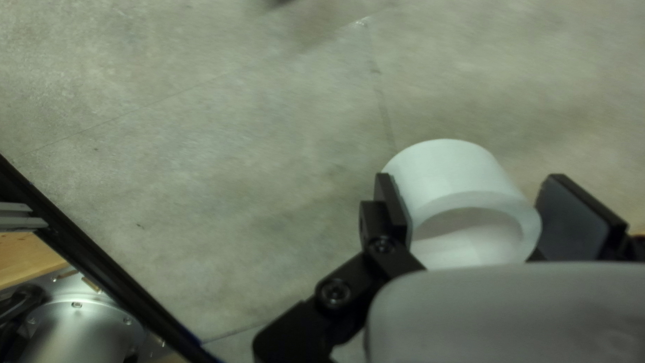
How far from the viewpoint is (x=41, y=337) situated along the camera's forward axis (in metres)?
0.357

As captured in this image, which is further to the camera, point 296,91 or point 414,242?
point 296,91

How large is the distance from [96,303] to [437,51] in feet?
1.407

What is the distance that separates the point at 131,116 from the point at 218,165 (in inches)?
3.07

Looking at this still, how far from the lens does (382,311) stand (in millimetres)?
75

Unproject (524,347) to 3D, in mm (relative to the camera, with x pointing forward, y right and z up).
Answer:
(64, 36, -30)

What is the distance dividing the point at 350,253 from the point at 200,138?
0.206 metres

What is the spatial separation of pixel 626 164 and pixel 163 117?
0.453 m

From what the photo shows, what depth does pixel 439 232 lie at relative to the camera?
0.184 m

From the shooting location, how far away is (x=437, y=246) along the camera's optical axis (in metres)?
0.181

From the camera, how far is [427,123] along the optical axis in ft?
1.045

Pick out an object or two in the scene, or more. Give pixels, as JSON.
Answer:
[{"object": "white ring", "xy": [450, 171]}]

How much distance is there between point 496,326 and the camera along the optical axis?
0.068m

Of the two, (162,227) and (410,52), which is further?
(162,227)

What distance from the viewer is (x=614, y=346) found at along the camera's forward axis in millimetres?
64

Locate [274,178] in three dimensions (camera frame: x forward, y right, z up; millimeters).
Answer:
(336, -45, 3)

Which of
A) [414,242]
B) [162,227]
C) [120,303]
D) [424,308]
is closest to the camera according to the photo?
[424,308]

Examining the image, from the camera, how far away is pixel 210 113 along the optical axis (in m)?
0.291
